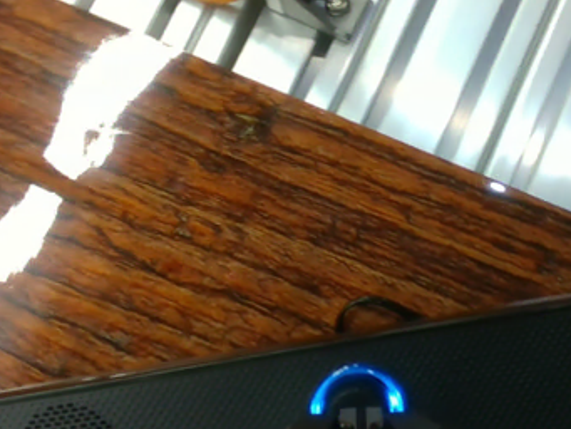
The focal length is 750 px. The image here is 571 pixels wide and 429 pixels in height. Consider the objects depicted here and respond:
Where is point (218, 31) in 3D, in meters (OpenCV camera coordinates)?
(-0.034, -0.094, 0.393)

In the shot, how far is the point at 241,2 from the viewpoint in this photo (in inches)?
15.52

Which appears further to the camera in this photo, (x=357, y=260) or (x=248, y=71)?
(x=248, y=71)

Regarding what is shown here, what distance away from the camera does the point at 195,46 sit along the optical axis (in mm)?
393

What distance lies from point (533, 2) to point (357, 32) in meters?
0.09

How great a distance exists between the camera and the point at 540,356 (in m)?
0.29

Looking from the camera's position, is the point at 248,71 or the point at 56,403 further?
the point at 248,71

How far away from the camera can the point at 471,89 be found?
37.2cm

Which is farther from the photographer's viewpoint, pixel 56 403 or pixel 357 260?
pixel 357 260

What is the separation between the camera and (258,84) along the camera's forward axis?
384 millimetres

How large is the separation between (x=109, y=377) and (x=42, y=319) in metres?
0.09

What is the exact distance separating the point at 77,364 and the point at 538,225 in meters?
0.23

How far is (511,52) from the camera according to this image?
372mm

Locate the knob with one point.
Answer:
(357, 394)

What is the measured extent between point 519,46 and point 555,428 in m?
0.19

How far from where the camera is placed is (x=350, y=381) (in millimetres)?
292

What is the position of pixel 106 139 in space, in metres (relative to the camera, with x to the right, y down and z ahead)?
(-0.088, -0.037, 0.389)

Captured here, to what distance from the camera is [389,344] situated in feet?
0.97
